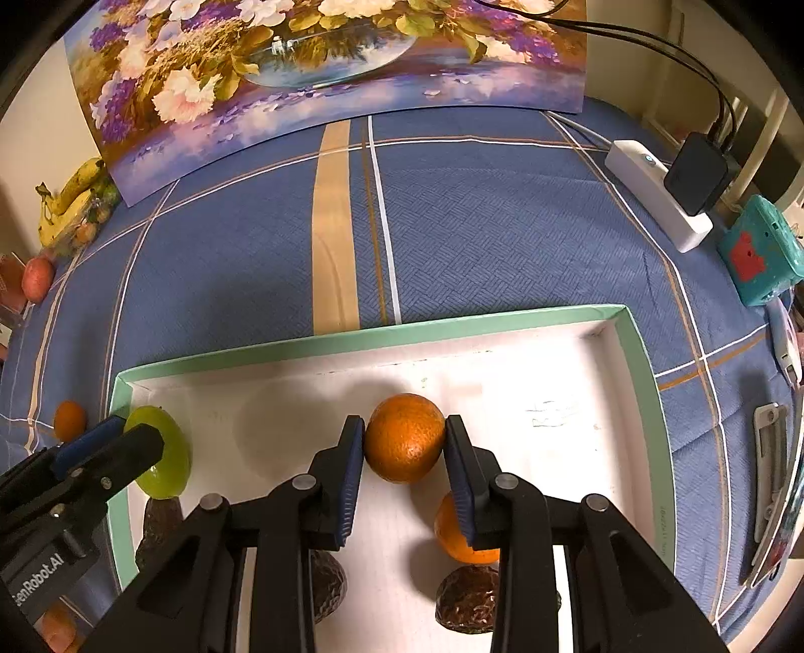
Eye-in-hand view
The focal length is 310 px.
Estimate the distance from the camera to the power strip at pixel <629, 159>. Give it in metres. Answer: 0.174 m
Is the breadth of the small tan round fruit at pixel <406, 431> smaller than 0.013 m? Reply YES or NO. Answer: NO
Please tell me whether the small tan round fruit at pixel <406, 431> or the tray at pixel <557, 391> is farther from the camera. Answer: the tray
